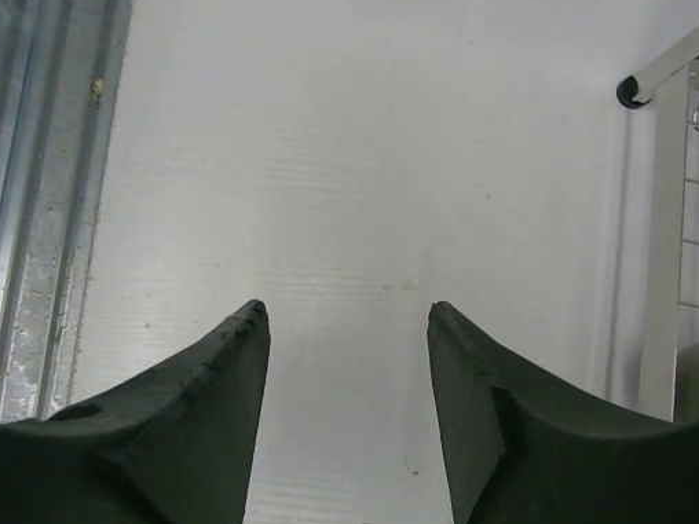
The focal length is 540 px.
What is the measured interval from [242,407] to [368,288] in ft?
0.769

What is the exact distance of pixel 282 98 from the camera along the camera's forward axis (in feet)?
1.179

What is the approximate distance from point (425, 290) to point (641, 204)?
0.162 metres

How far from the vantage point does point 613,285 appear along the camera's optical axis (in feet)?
1.154

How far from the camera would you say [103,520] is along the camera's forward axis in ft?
0.190

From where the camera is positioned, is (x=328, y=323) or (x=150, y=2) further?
(x=150, y=2)

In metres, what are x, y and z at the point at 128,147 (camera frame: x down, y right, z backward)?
(-0.075, -0.145, -0.349)

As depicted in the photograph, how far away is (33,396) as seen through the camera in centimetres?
32.7

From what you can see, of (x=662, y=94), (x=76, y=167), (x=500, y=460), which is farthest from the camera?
(x=76, y=167)

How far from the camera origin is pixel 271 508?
1.055 feet

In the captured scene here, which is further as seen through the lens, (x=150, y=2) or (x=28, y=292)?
(x=150, y=2)

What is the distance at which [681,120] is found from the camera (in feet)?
0.992

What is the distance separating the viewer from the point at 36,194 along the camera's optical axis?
345mm

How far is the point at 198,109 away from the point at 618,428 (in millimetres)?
342

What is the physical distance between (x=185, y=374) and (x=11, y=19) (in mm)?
385

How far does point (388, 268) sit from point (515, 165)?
0.113 m

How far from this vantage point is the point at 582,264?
353 mm

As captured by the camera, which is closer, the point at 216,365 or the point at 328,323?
the point at 216,365

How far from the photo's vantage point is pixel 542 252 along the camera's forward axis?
35.3 cm

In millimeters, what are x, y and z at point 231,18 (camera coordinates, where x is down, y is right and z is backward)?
(-169, -81, -366)

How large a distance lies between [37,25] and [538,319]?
392 millimetres

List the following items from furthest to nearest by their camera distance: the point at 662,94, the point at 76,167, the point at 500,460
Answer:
the point at 76,167, the point at 662,94, the point at 500,460

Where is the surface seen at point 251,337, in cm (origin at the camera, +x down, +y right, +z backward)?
(1.7, -2.2, -12.1)
